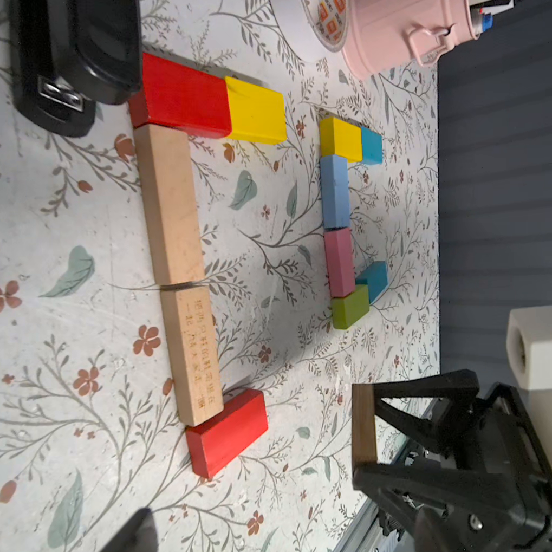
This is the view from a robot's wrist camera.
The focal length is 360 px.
the red block located at column 182, row 98 side relative to gripper (left/right) = left
the yellow block located at column 258, row 105 lateral side relative to the gripper = left
range to the wood block located at column 185, row 304 from gripper tips (centimeters) = 13
fingertip plane to the yellow block located at column 258, row 105 (centimeters) = 21
approach-axis distance from the gripper tips to the red block located at column 182, row 98 (centimeters) = 16
